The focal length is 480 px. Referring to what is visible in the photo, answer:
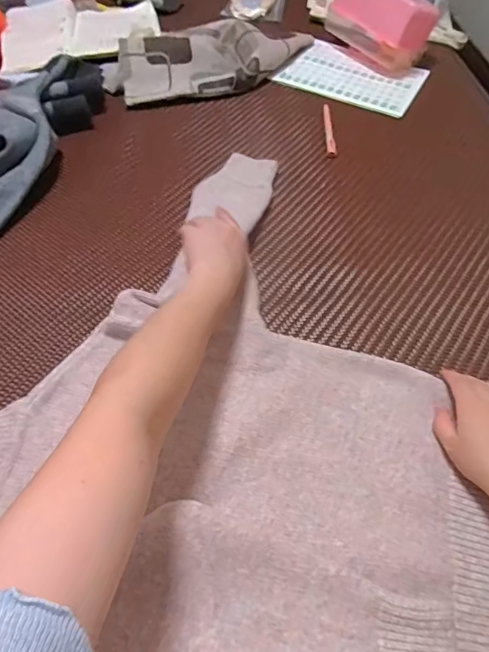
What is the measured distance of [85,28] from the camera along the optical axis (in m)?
1.040

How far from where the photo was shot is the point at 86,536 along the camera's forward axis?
250 mm

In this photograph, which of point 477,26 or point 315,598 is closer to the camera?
point 315,598

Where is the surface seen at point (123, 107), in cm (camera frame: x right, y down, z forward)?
(-21.3, -38.6, 83.9)

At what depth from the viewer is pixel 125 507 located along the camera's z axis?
0.901 ft

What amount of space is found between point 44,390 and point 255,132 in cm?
55.0

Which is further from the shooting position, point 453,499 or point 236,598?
point 453,499

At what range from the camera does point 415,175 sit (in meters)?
0.726

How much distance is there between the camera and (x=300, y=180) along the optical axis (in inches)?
28.64

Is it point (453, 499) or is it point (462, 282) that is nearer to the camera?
point (453, 499)

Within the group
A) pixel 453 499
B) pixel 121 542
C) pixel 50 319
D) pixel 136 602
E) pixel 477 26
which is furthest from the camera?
pixel 477 26

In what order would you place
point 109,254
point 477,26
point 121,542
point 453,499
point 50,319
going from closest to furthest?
point 121,542, point 453,499, point 50,319, point 109,254, point 477,26

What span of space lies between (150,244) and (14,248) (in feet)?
0.588

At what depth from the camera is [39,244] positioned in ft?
2.091

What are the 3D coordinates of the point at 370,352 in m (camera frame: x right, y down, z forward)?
(0.143, 0.030, 0.541)

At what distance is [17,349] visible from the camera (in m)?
0.544

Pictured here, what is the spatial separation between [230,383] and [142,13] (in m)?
0.969

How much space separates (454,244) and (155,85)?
1.964ft

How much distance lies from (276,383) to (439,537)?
0.660 ft

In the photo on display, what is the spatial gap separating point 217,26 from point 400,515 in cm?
93.3

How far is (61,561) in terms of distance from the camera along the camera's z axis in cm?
23.8

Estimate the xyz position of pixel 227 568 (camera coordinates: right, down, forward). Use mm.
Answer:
(-13, 196, 384)

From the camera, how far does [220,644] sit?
35.5 centimetres
